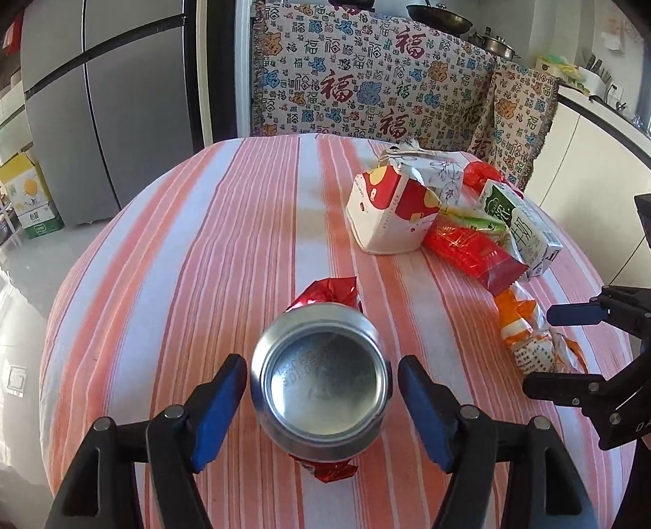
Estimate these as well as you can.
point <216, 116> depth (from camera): 762 mm
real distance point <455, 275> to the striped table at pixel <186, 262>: 222 mm
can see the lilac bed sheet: no
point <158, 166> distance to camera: 842 mm
